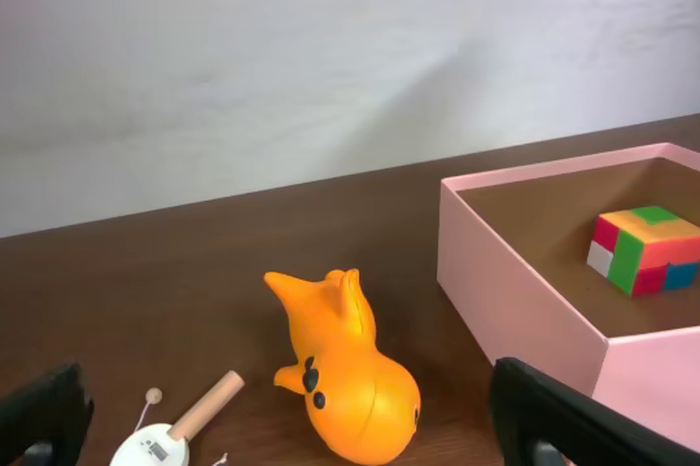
Which direction along each gripper axis, and how far, to get the fingertips on the orange toy near column 357, row 386 in cm? Format: JSON Use signs: + is right and down and forward.
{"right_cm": 3.4, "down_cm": 9.9, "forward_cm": 9.4}
Please find the distance between the coloured puzzle cube near column 647, row 247 and the gripper's fingertips. In cm, please. Format: JSON
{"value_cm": 33.6}
